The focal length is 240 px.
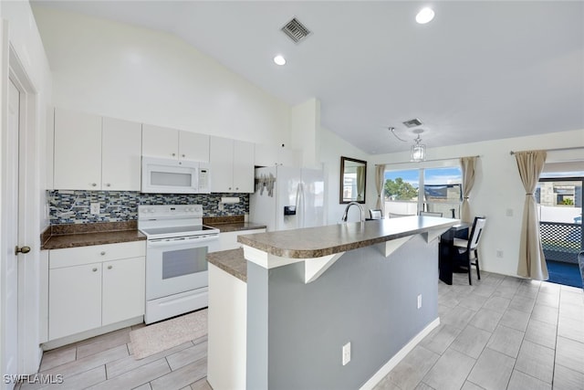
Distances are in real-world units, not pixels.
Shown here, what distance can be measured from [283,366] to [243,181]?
2.63 metres

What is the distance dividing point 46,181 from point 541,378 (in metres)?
4.35

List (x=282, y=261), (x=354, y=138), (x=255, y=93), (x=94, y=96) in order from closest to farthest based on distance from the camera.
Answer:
(x=282, y=261)
(x=94, y=96)
(x=255, y=93)
(x=354, y=138)

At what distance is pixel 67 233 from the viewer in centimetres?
246

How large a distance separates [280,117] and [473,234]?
3.60m

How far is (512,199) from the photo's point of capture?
3918mm

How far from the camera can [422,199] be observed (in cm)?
507

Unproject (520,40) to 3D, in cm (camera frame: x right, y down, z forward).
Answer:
(205, -139, 212)

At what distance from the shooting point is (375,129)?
429cm

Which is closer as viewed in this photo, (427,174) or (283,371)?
(283,371)

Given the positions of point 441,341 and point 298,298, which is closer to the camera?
point 298,298

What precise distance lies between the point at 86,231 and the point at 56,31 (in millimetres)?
2073

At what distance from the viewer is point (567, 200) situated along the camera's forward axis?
12.8ft

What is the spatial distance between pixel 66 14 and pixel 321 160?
3.86 meters

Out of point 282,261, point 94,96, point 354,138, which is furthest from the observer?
point 354,138

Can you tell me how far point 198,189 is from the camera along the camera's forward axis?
9.64 ft

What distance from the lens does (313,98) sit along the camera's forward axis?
372 centimetres

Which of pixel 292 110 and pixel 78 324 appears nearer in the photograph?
pixel 78 324

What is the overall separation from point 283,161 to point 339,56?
1.71 meters

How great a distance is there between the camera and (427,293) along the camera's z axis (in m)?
2.30

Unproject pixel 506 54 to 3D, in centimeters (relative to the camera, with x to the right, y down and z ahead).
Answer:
(208, -136, 228)

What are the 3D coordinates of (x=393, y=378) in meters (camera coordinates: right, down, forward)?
(0.75, 1.35, 1.73)

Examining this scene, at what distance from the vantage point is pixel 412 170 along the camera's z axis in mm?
5195
